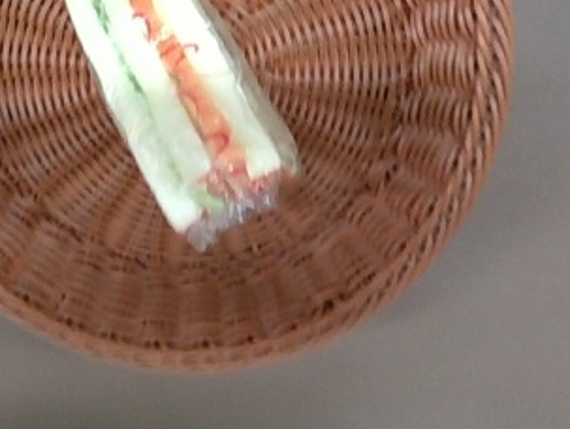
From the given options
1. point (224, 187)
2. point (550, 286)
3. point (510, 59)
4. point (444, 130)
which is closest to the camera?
point (224, 187)

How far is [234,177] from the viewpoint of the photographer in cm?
26.4

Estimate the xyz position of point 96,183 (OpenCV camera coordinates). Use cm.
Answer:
(-9.8, -1.6, 37.8)

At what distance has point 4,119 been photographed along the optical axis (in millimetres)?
366

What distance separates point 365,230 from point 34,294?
0.560ft

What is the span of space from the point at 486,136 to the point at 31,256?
0.760ft

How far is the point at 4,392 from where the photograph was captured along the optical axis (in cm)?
43.1

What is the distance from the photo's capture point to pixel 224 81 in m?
0.274

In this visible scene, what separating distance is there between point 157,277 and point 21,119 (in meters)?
0.108

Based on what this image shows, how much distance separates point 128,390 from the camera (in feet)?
1.425

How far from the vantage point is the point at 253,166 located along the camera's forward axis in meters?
0.264

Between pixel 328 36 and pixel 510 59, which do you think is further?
pixel 328 36

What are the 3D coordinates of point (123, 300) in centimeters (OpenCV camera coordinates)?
(-8.5, 4.5, 38.0)

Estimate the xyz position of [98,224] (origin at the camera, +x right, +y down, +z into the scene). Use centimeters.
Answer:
(-10.0, 0.6, 38.6)

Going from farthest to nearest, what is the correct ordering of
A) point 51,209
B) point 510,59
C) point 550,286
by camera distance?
point 550,286
point 51,209
point 510,59

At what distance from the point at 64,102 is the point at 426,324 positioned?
23.6cm

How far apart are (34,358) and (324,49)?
0.803 ft

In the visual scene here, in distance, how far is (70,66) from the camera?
35.4 centimetres

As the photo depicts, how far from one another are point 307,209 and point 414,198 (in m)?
0.058

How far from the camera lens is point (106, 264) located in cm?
38.9

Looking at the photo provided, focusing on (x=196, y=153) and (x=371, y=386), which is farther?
(x=371, y=386)

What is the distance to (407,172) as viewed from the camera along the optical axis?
1.202ft

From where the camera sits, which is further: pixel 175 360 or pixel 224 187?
pixel 175 360
